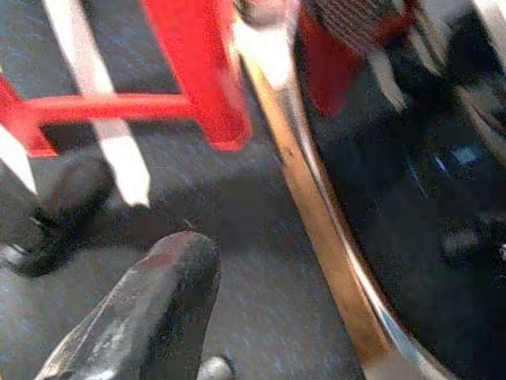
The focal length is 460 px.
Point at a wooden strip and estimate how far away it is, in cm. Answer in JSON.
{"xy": [366, 335], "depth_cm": 74.0}
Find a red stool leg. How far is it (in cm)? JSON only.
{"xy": [186, 2], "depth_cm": 41.0}
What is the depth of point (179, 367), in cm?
7.5
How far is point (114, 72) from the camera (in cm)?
71.0
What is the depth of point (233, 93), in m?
0.585
